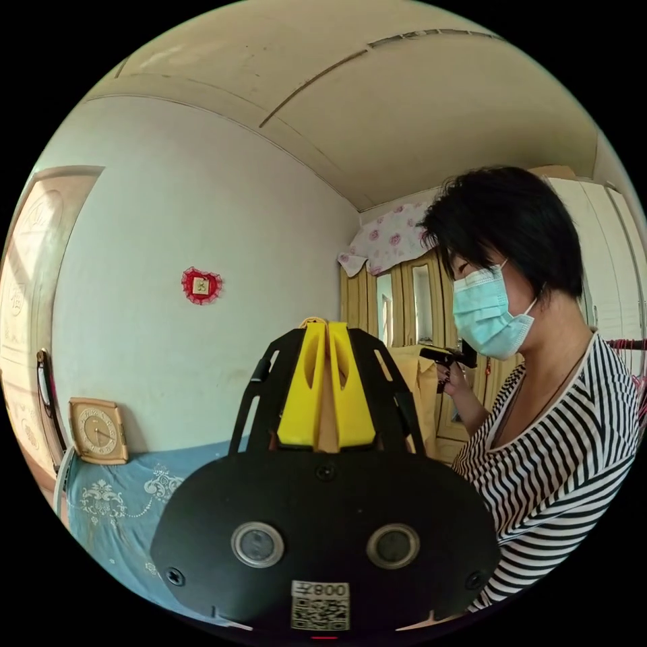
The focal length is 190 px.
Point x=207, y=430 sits 125 cm from the camera.
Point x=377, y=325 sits 231 cm from the camera.
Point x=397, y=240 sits 209 cm from the camera.
